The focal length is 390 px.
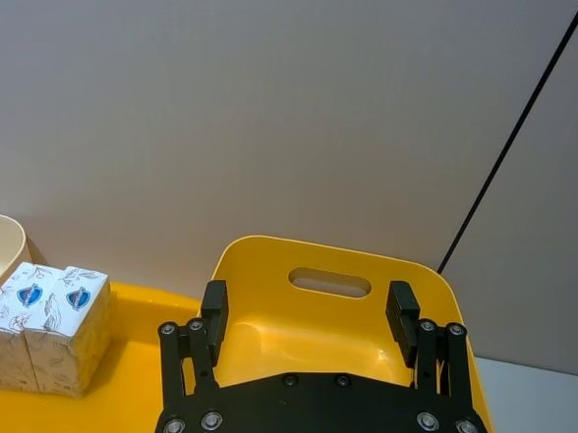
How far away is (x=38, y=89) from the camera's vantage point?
0.290 m

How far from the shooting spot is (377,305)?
38.5 centimetres

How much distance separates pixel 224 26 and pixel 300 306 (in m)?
0.270

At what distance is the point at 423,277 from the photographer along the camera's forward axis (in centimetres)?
35.4

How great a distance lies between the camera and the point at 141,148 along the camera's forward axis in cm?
31.3

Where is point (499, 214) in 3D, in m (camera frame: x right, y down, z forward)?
(0.167, -0.002, 0.306)

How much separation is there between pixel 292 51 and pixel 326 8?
33mm

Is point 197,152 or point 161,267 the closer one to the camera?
point 197,152

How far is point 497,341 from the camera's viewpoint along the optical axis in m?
0.401

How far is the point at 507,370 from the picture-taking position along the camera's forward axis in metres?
0.410

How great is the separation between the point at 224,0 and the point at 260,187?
14.0 centimetres

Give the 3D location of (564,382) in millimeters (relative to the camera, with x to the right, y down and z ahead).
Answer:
(292, 176, 408)

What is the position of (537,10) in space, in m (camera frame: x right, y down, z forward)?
(0.140, -0.116, 0.217)

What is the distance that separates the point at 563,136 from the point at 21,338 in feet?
1.317

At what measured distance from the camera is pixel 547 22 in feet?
0.721

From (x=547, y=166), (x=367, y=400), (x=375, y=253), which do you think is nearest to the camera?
(x=367, y=400)

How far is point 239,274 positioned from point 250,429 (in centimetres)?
26.2

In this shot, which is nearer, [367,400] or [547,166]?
[367,400]

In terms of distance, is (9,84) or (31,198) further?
(31,198)

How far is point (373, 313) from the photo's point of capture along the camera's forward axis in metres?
0.392

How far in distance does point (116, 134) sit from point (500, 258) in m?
0.338

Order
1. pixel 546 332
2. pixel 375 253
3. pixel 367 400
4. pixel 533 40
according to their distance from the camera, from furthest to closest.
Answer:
pixel 546 332
pixel 375 253
pixel 533 40
pixel 367 400

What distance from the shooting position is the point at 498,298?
1.195 ft
